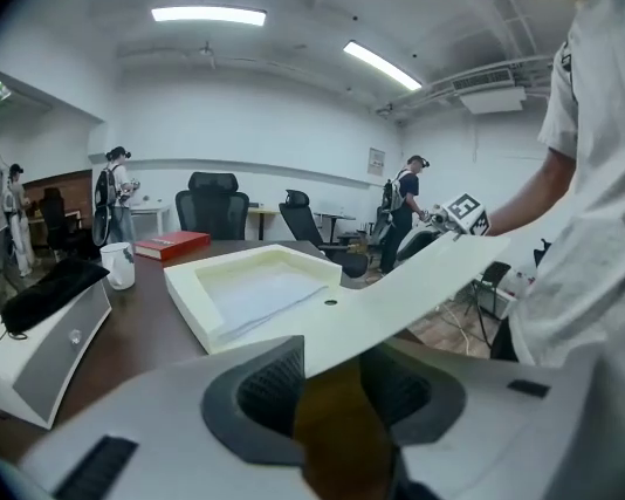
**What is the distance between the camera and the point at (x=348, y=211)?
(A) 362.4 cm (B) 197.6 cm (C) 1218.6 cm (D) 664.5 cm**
A

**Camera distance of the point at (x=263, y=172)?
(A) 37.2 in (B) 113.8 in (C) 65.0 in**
B

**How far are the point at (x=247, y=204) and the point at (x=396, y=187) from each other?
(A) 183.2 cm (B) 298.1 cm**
A

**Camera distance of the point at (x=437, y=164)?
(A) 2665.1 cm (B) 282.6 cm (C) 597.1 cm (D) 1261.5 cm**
B

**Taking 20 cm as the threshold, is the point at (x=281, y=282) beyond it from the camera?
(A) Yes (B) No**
A

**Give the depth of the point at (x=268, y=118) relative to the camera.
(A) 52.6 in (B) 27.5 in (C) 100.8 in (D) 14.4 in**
C

